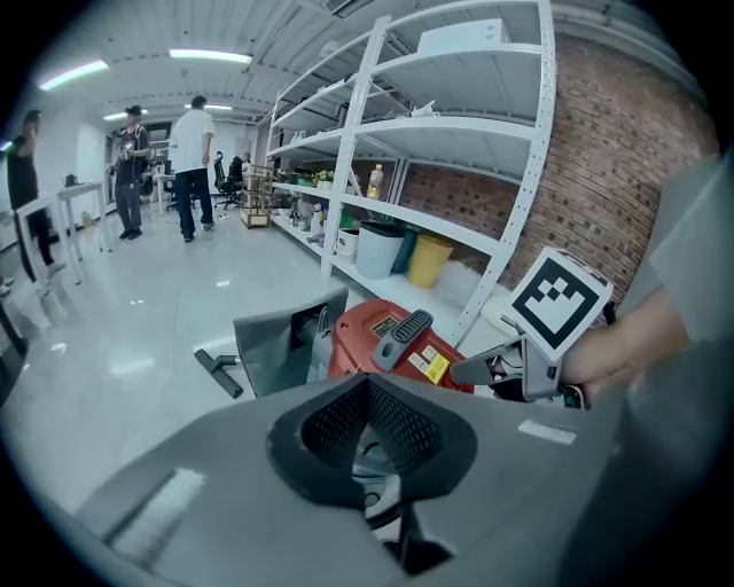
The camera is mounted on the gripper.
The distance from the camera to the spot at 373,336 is 0.255 metres.
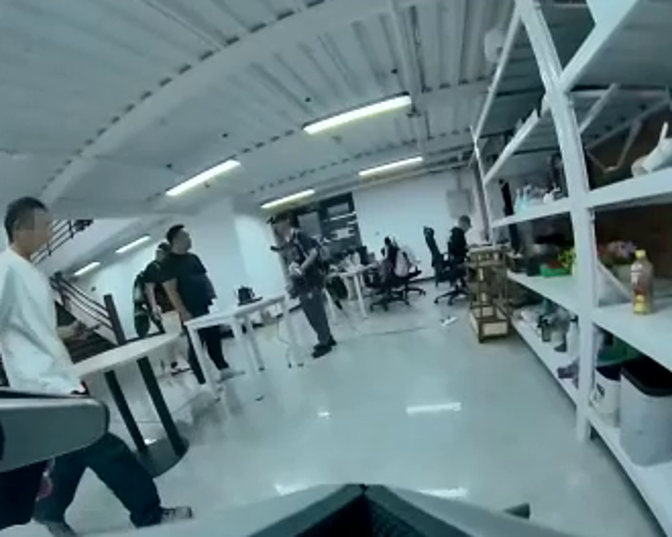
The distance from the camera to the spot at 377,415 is 1.672 metres.
